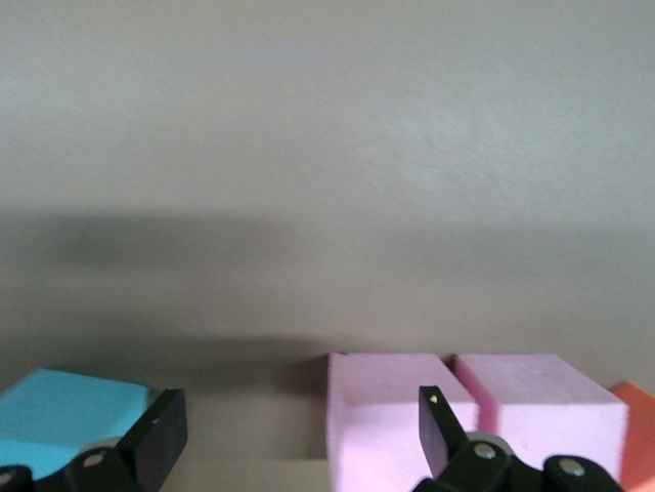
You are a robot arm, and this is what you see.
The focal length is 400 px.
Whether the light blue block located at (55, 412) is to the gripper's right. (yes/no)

No.

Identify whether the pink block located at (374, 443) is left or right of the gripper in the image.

Right!

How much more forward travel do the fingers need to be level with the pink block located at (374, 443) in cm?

About 1.6cm.

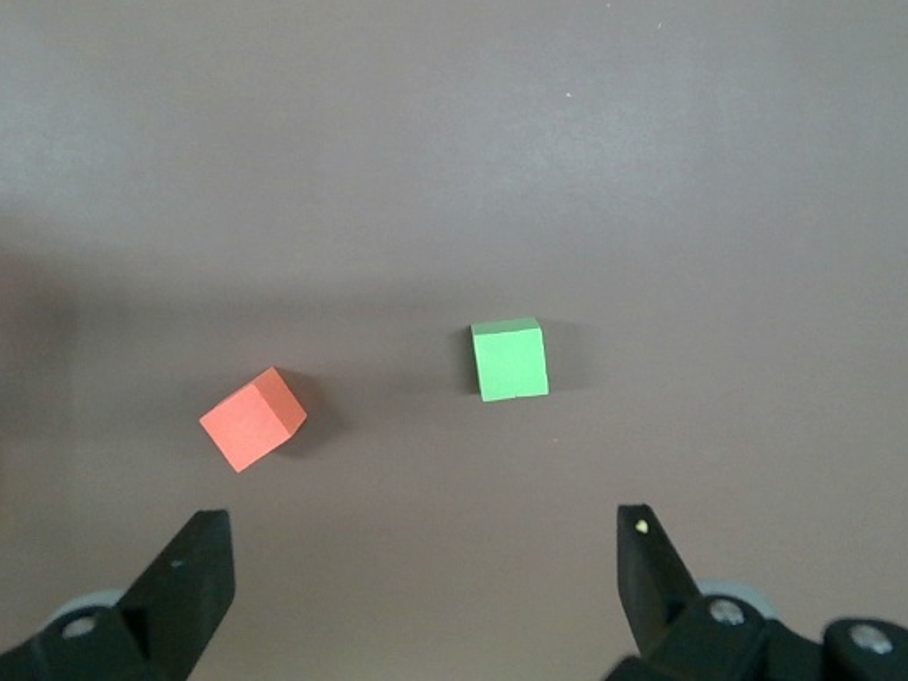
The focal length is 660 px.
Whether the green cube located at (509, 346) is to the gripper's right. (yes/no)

Yes.

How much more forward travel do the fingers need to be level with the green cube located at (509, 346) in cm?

About 39.6cm.

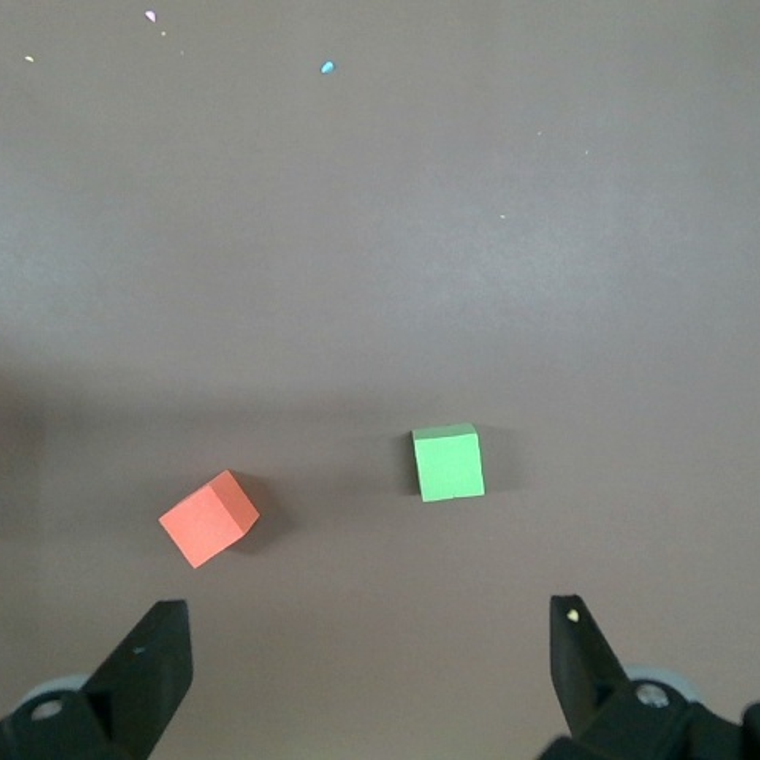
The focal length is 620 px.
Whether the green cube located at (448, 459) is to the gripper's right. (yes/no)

Yes.

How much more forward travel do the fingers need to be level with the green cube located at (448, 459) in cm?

About 39.8cm.

